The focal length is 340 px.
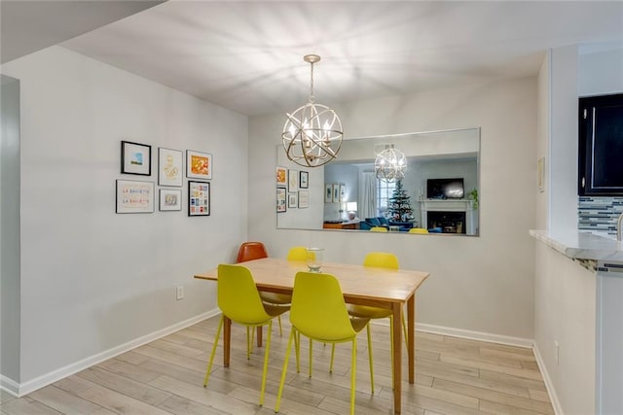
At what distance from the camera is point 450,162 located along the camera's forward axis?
136 inches

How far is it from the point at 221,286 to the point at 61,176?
148 cm

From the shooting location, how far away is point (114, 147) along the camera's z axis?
2.93 meters

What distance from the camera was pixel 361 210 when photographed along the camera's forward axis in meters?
3.84

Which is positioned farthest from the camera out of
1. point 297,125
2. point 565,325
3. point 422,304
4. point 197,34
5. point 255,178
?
point 255,178

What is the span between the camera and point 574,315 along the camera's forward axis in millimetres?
1721

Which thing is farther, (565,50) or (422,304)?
(422,304)

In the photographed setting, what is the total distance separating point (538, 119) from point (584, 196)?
85 cm

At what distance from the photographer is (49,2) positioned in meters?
1.27

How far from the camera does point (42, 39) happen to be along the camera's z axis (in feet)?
5.17

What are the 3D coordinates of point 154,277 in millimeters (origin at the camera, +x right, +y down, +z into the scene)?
(-1518, 677, 3283)

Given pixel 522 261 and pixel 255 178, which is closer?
pixel 522 261

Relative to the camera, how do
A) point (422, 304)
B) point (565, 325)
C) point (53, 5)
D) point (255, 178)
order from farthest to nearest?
1. point (255, 178)
2. point (422, 304)
3. point (565, 325)
4. point (53, 5)

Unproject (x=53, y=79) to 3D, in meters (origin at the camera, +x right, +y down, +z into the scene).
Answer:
(-1.90, -0.95, 2.50)

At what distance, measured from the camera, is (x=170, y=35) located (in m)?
2.36

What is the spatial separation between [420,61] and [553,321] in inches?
84.9

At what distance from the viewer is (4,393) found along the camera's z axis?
92.6 inches

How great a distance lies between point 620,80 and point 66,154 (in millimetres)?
4216

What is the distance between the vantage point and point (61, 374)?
99.7 inches

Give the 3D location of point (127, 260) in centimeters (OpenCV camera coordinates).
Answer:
(-164, 48, 303)

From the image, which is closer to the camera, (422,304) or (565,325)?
(565,325)

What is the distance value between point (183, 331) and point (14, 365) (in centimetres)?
137

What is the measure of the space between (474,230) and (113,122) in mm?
3472
